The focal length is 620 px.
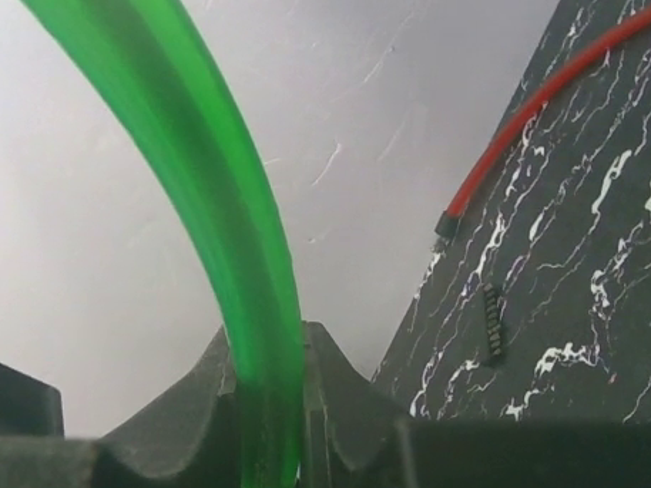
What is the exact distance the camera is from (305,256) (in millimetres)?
764

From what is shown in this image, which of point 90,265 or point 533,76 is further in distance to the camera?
point 90,265

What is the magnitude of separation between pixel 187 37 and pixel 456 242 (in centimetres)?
63.0

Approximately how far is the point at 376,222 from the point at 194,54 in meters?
0.695

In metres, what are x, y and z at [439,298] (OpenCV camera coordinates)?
(0.122, 0.059, 0.677)

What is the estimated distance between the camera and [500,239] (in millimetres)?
601

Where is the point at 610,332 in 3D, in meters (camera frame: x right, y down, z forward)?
(0.195, 0.061, 0.437)

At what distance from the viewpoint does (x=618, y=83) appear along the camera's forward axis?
1.669 feet

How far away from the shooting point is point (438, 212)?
76.8cm

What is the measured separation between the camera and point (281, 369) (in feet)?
0.322

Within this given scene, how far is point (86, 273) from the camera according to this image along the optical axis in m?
0.726

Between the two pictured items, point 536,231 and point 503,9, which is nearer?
point 536,231

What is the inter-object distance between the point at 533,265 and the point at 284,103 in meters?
0.319

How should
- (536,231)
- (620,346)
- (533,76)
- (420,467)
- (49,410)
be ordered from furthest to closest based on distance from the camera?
(533,76)
(536,231)
(620,346)
(49,410)
(420,467)

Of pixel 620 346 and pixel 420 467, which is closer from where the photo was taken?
pixel 420 467

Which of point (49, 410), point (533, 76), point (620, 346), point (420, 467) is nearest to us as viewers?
point (420, 467)

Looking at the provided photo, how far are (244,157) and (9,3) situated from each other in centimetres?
65.2

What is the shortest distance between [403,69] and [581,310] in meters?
0.347

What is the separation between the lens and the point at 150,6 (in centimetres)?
6.5

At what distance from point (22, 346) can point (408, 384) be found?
47.6 cm

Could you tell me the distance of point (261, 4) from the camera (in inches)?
25.34

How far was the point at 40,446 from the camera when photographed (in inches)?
1.28

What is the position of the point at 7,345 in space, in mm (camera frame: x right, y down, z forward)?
(-398, 127, 743)
